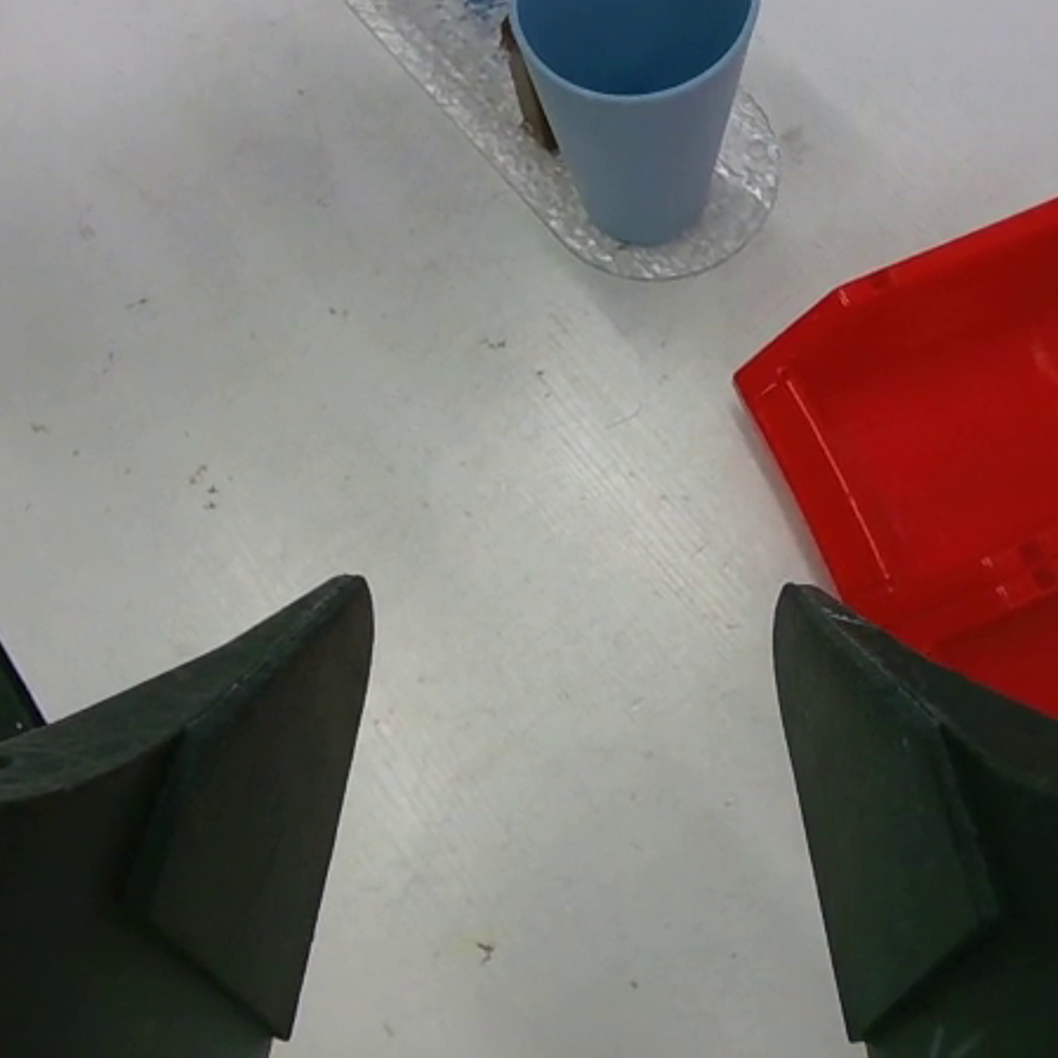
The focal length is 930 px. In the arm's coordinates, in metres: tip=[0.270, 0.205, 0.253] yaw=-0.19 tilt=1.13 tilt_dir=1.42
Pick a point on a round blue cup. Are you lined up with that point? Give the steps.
Round blue cup: at (630, 15)
Spot straight below the gripper: (627, 685)
Error right in the picture ≈ 0.006 m
Error up in the picture ≈ 0.263 m
Picture right, in the arm's axes = (cos(yaw), sin(yaw)) = (cos(-0.19), sin(-0.19)) = (0.982, -0.189)
Picture up, in the arm's axes = (-sin(yaw), cos(yaw)) = (0.189, 0.982)
Move = error right · picture right + error up · picture up = 0.006 · (0.982, -0.189) + 0.263 · (0.189, 0.982) = (0.056, 0.257) m
Target = tip + move = (0.270, 0.205) + (0.056, 0.257) = (0.326, 0.462) m
Distance to move = √(0.056² + 0.257²) = 0.263 m
Lined up (within 0.02 m)? 0.263 ≥ 0.02, so no
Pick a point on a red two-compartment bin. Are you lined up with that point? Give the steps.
Red two-compartment bin: at (1054, 434)
Spot straight below the gripper: (627, 685)
Error right in the picture ≈ 0.187 m
Error up in the picture ≈ 0.107 m
Picture right, in the arm's axes = (cos(yaw), sin(yaw)) = (cos(-0.19), sin(-0.19)) = (0.982, -0.189)
Picture up, in the arm's axes = (-sin(yaw), cos(yaw)) = (0.189, 0.982)
Move = error right · picture right + error up · picture up = 0.187 · (0.982, -0.189) + 0.107 · (0.189, 0.982) = (0.204, 0.070) m
Target = tip + move = (0.270, 0.205) + (0.204, 0.070) = (0.474, 0.275) m
Distance to move = √(0.204² + 0.070²) = 0.216 m
Lined up (within 0.02 m)? 0.216 ≥ 0.02, so no
